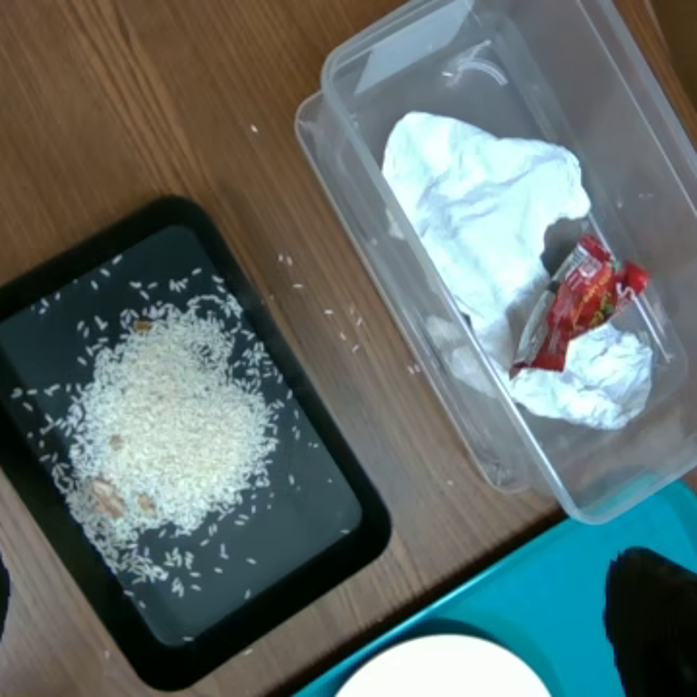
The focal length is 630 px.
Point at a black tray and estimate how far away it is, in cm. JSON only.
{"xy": [8, 341], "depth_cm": 40.8}
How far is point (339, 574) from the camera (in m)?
0.440
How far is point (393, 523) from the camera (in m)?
0.452
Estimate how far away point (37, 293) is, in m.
0.411
